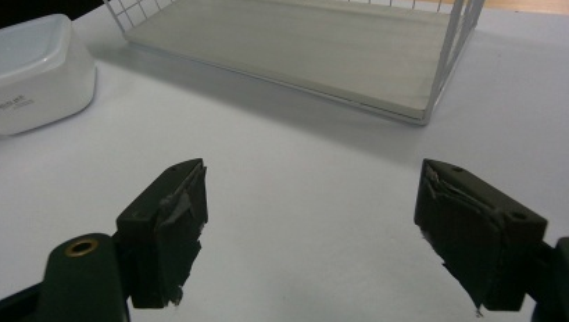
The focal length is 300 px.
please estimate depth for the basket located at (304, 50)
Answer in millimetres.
304 mm

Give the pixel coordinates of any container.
(36, 71)

